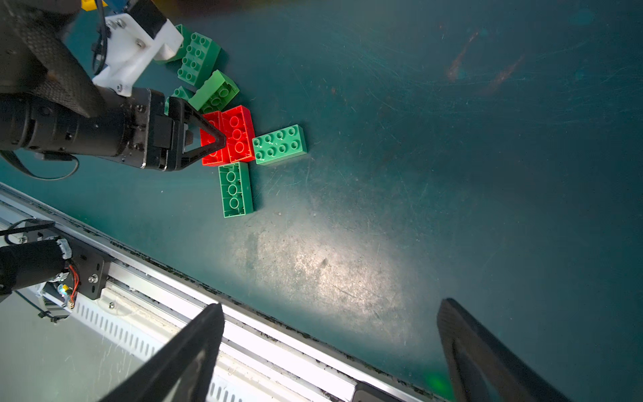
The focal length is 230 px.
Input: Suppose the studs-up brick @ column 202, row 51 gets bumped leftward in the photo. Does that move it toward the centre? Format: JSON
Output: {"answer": "no"}
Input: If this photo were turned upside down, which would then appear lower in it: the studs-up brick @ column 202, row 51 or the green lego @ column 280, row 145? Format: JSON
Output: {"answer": "the studs-up brick"}
